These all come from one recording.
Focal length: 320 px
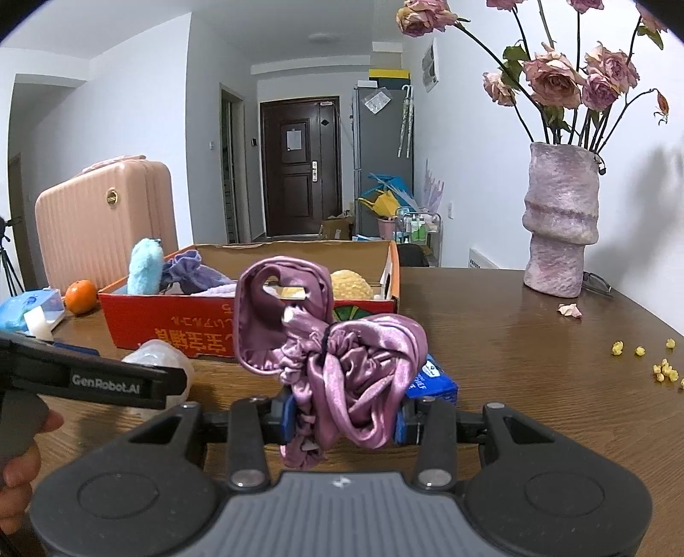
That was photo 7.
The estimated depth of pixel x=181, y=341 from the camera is 11.3 inches.
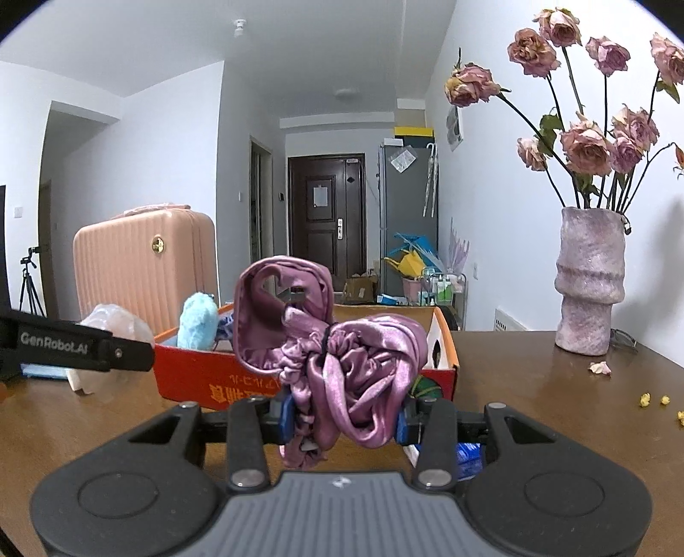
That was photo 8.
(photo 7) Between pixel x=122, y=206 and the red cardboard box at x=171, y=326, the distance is 11.4 inches.
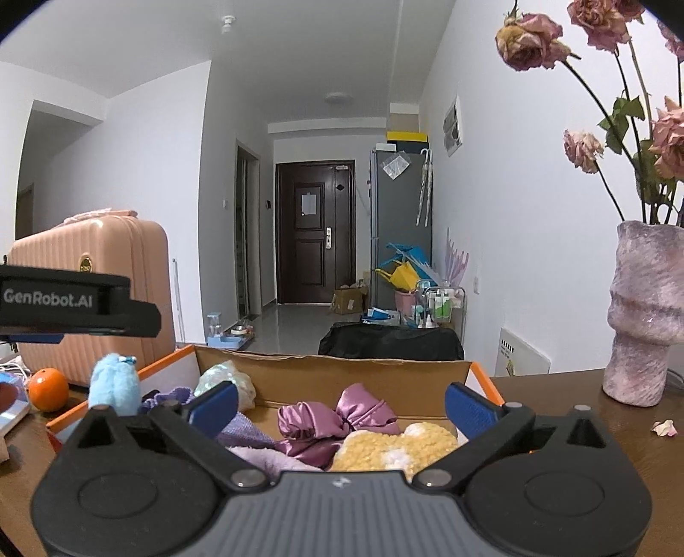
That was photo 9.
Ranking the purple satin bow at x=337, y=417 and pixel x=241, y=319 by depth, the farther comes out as pixel x=241, y=319.
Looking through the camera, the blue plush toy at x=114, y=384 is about 6.4 inches away.
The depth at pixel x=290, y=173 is 171.5 inches.
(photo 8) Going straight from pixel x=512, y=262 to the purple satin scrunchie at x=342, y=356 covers 52.9 inches.
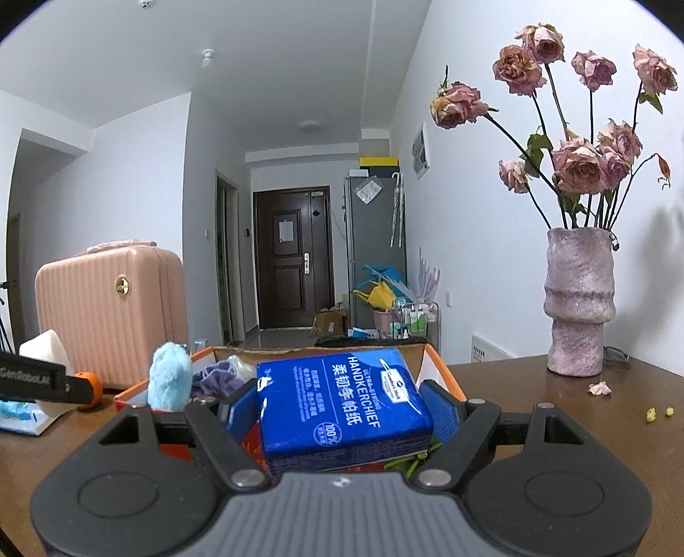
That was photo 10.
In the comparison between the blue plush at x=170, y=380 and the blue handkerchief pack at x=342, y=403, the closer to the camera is the blue handkerchief pack.
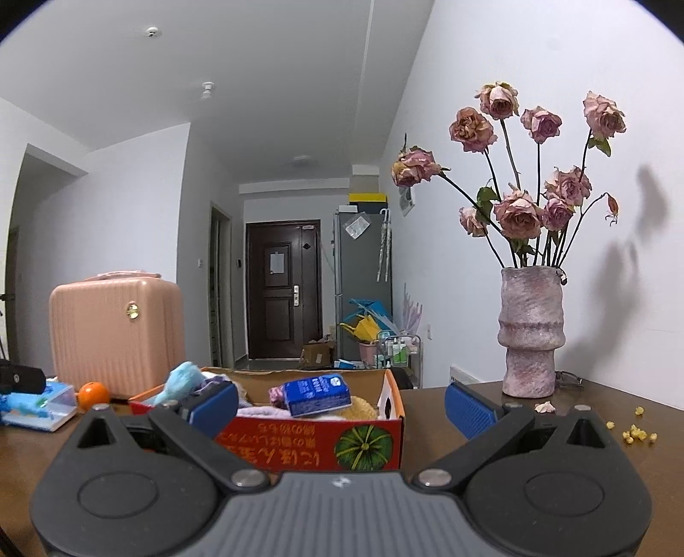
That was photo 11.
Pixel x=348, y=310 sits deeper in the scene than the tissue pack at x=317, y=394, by 107.4 inches.
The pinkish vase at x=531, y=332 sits 19.1 inches from the camera.
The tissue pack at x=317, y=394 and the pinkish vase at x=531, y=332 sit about 15.1 inches from each other.
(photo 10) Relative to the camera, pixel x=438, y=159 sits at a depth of 68.6 inches.
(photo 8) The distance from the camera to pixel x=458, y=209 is 82.4 inches.
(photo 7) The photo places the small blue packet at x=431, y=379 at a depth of 8.7 inches.
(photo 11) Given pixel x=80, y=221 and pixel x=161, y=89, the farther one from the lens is pixel x=80, y=221.
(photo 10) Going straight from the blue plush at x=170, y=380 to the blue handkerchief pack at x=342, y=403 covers 8.2 inches.
